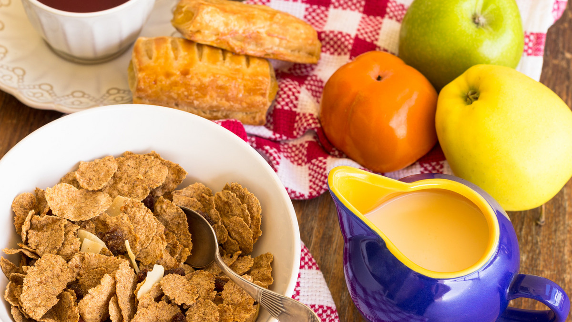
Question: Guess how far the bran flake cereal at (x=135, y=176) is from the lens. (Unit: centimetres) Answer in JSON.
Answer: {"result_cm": 37.6}

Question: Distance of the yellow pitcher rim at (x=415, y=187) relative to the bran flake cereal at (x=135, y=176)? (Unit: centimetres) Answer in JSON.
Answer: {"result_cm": 14.4}

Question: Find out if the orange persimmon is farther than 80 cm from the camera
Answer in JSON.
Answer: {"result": false}

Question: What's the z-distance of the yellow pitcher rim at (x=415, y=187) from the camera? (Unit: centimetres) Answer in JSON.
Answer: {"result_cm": 36.8}

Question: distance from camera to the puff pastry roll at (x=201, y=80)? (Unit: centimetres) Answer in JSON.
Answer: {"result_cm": 45.0}

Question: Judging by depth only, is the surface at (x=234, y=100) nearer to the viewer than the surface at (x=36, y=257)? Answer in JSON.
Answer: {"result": false}

